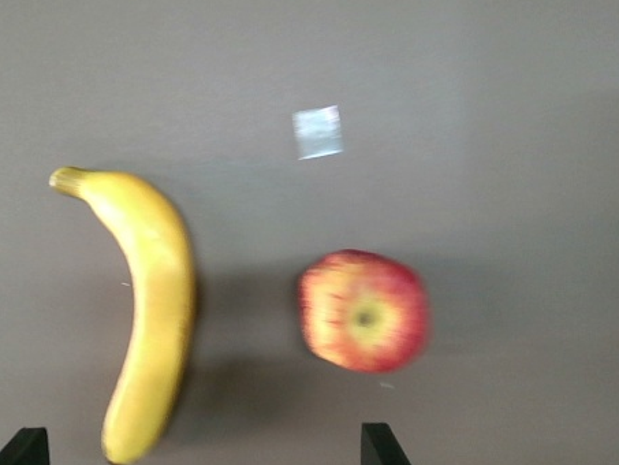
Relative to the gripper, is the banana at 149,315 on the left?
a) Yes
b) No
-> a)
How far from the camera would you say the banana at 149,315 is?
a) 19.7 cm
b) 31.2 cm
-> b)
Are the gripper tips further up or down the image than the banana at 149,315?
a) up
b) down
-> b)
